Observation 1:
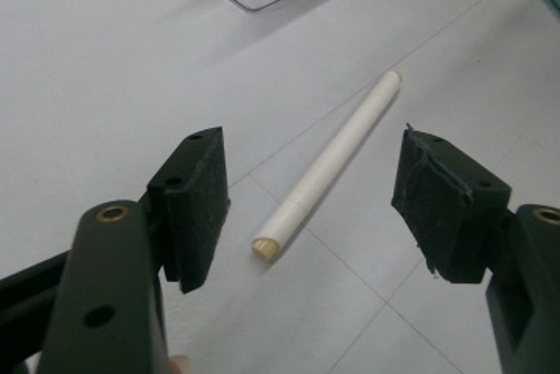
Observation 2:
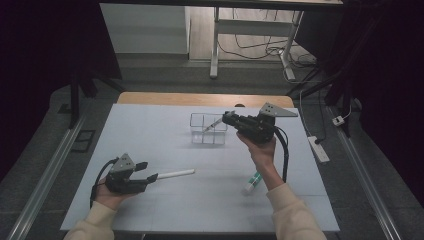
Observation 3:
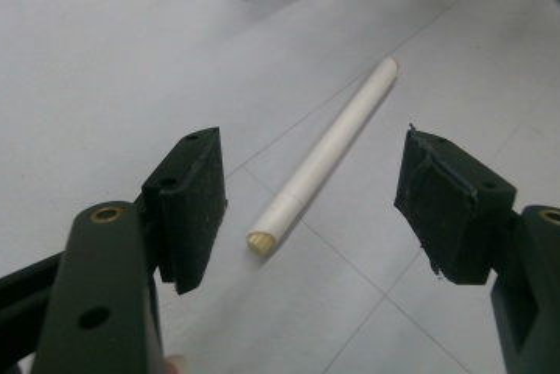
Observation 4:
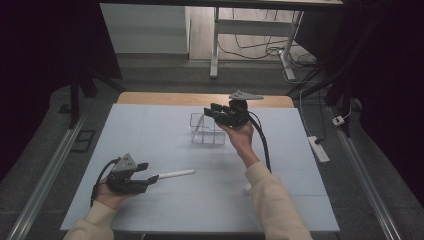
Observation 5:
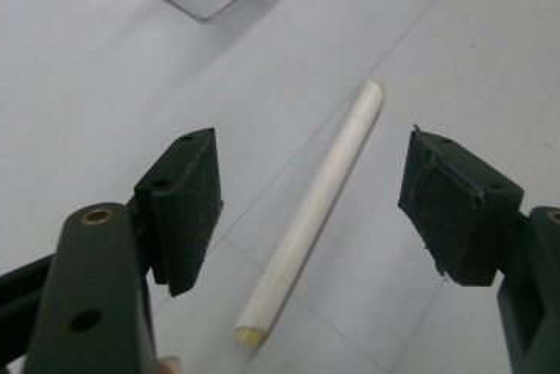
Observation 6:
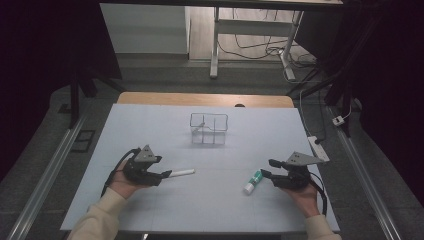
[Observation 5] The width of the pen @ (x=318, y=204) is 14 mm.
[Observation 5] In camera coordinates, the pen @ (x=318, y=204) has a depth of 159 mm.
